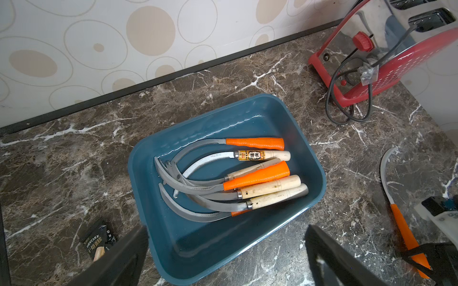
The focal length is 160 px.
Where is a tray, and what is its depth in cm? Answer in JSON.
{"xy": [191, 247], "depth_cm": 31.7}
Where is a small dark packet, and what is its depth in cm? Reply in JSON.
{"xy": [99, 239], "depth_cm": 29.1}
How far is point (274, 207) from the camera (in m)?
0.35
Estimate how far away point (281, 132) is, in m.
0.40
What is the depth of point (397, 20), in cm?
34.2
